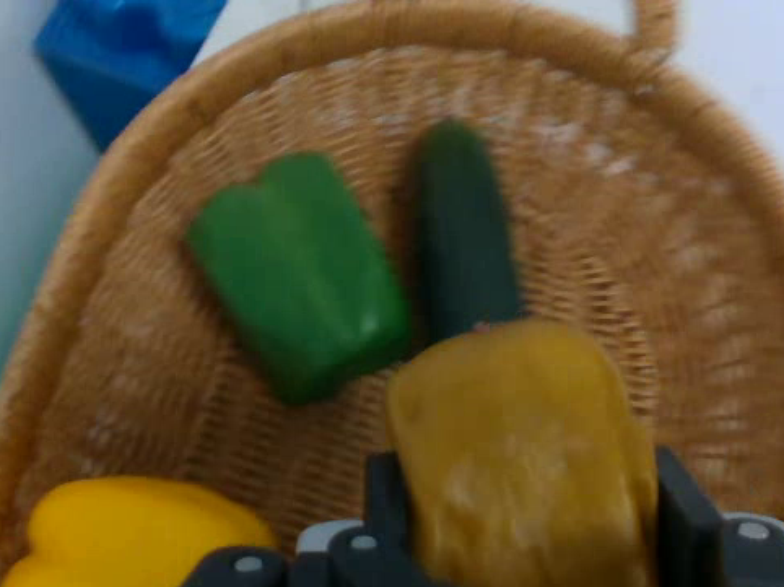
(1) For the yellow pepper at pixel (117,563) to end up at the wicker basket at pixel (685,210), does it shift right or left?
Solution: Right
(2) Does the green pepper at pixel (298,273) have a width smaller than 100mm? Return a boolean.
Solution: True
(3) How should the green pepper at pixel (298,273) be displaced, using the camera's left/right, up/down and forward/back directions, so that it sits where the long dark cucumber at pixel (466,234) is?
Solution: Right: 61mm, up: 16mm, forward: 15mm
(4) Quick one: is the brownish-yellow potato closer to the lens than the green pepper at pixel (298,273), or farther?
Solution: Closer
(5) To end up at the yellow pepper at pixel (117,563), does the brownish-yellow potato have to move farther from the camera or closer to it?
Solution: Farther
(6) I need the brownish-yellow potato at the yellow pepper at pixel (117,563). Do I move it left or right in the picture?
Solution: Left
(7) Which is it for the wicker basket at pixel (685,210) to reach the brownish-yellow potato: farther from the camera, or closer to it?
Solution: Closer
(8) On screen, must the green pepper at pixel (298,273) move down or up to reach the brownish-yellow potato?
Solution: Down
